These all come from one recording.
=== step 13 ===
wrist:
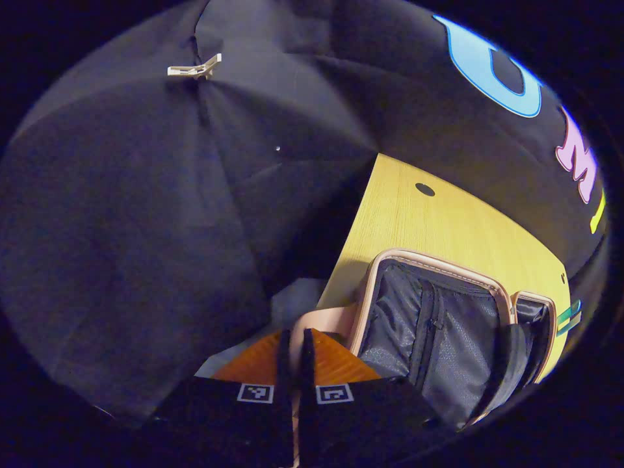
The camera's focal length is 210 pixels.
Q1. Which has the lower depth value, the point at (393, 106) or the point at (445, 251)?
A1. the point at (445, 251)

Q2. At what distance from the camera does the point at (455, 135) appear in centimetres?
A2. 36.5 centimeters

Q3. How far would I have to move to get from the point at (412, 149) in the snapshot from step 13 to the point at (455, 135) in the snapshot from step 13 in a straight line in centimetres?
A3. 13.4 centimeters

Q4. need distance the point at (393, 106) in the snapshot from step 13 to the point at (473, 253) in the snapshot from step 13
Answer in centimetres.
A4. 40.7 centimeters

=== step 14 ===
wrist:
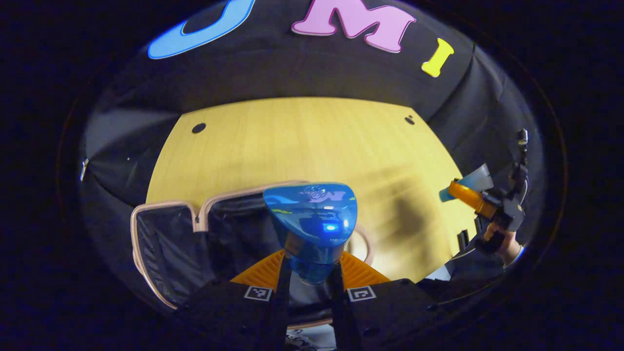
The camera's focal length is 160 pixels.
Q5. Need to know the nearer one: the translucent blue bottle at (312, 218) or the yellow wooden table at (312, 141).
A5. the translucent blue bottle

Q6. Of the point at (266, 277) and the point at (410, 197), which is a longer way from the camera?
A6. the point at (410, 197)

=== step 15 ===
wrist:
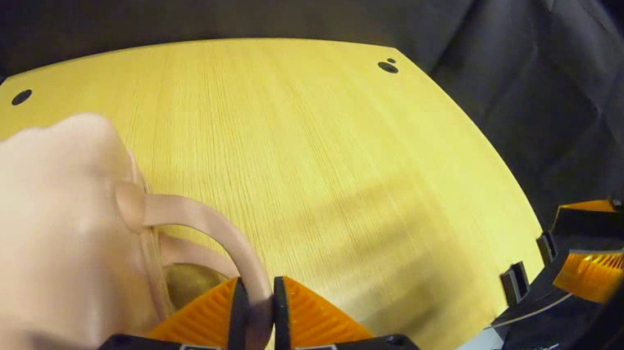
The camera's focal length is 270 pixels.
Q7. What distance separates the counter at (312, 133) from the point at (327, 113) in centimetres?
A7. 6.7 centimeters

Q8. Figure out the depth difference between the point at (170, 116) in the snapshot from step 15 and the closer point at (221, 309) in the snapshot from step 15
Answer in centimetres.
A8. 22.8 centimeters

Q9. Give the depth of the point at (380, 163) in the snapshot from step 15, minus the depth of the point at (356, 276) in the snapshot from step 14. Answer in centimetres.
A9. 31.3 centimeters

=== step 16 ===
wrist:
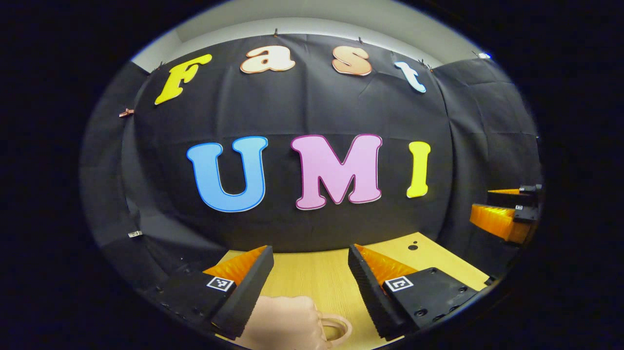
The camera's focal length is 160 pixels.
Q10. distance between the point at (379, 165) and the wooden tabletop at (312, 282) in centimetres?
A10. 60.2 centimeters

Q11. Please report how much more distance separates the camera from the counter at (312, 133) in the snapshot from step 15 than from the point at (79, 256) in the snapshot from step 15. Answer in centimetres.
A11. 28.3 centimeters

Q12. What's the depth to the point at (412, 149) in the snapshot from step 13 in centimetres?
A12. 46.4 centimeters

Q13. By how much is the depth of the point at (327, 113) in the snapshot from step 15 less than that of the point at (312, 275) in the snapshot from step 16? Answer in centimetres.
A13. 10.1 centimeters

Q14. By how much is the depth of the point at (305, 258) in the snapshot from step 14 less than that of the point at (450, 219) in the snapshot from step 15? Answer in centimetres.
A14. 28.8 centimeters

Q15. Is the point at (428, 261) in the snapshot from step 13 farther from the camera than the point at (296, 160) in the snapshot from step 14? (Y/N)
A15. N

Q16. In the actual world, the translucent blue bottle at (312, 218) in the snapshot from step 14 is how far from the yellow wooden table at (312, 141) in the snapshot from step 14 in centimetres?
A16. 37.6 centimeters

